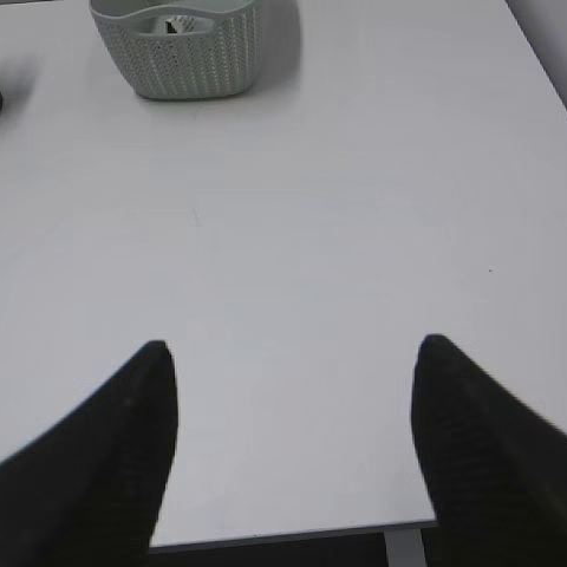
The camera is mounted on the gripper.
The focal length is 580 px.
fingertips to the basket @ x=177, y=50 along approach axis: 0.414 metres.
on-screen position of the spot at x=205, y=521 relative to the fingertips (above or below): Below.
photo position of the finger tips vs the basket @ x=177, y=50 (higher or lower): Lower.
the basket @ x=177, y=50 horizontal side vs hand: Left.
